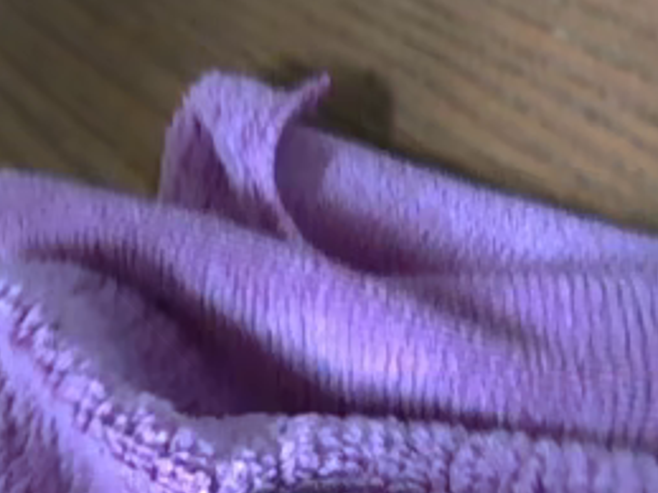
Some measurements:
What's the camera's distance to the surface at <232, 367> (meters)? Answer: I'd say 0.138 meters.
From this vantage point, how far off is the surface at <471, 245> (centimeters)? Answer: It's roughly 14.7 centimeters from the lens.
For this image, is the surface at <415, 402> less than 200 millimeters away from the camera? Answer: Yes
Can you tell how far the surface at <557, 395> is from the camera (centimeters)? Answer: The camera is 12.9 centimeters from the surface at <557, 395>.
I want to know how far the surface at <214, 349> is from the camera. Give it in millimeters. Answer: About 139 millimeters from the camera.
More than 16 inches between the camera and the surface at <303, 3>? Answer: No
